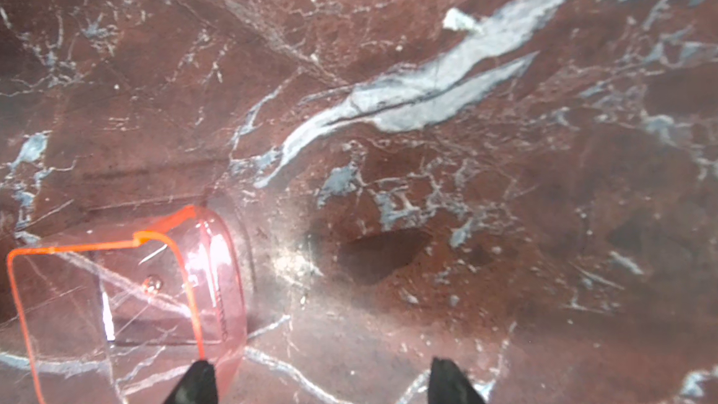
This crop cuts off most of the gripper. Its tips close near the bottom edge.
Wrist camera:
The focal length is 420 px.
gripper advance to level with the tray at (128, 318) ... 48 mm
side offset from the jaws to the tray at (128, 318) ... left 72 mm
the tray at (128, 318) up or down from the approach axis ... down
